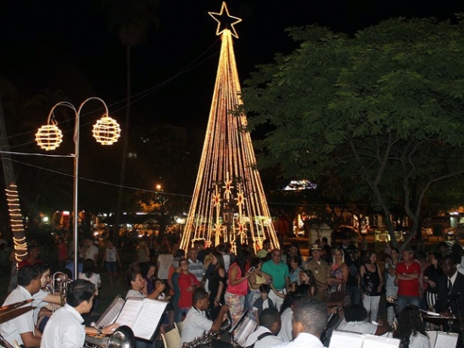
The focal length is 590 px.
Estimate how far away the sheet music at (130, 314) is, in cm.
609.8
